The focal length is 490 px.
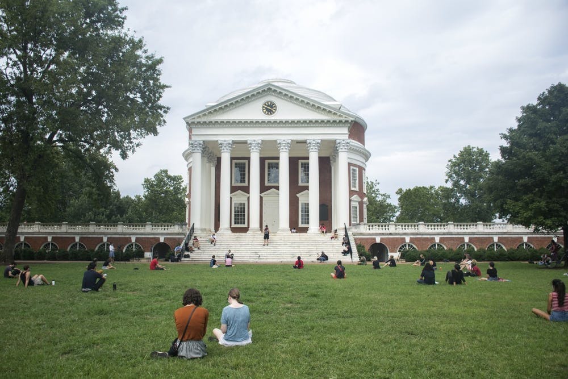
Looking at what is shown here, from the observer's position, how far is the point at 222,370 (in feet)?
26.1

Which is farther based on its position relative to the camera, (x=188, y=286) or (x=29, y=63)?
(x=29, y=63)

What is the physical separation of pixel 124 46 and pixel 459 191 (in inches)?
1910

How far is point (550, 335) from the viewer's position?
9.95m

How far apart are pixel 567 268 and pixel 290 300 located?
21.7 metres

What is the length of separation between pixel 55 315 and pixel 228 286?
6926 mm

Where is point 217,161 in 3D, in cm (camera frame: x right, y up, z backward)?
(-722, 307, -5347)

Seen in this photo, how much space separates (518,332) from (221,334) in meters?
6.13

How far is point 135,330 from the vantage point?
10750 mm

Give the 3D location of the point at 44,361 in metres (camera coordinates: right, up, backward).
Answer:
(-4.12, -2.95, -8.48)

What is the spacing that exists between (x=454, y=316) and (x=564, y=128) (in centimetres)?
2449

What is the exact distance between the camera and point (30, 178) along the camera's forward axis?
31.3m

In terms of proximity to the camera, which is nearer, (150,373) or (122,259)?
(150,373)

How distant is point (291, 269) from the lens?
28.2m

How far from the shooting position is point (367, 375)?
772cm

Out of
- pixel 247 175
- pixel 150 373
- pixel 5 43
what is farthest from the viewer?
pixel 247 175

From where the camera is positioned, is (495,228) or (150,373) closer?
(150,373)

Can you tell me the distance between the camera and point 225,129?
46688 millimetres

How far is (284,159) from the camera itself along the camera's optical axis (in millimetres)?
46156

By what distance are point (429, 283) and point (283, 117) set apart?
1169 inches

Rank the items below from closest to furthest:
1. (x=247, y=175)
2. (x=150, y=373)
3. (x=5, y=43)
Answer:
(x=150, y=373) → (x=5, y=43) → (x=247, y=175)

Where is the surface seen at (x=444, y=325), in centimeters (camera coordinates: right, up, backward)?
(354, -301, -1091)

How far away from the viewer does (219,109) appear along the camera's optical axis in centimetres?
4644
